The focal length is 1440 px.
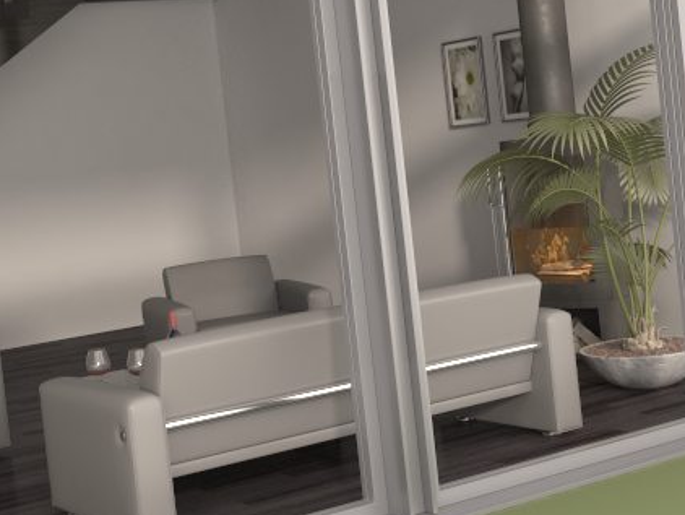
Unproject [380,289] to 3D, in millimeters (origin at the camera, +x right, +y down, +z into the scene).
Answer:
(131, 111, 5001)

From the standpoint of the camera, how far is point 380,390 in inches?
200

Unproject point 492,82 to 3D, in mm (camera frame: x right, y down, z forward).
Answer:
(977, -1145, 9380)

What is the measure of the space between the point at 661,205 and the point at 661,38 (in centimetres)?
252

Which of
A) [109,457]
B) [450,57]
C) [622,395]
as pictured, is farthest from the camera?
[450,57]

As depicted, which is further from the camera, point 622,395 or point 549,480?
point 622,395

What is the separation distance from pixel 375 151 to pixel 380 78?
0.84 ft

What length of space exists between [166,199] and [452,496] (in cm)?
722

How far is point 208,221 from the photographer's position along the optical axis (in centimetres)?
1227

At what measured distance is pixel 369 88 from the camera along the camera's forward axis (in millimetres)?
4985

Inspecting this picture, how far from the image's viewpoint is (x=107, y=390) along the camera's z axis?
5.22 meters

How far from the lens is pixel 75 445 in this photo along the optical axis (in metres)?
5.41

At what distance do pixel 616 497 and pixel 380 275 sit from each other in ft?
3.77

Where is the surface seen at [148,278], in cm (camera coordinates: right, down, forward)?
(-162, 17, 1196)

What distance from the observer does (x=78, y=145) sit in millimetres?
11596

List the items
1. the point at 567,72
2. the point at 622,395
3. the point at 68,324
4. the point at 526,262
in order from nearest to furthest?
the point at 622,395 → the point at 567,72 → the point at 526,262 → the point at 68,324

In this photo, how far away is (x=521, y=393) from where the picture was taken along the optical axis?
6.28m

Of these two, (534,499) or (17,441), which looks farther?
(17,441)

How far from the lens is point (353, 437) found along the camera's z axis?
6.61 meters

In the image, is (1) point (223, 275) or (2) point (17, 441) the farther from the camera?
(1) point (223, 275)

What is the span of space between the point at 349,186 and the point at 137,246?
23.2 ft

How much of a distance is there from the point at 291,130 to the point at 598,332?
12.7 feet

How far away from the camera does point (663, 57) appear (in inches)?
234
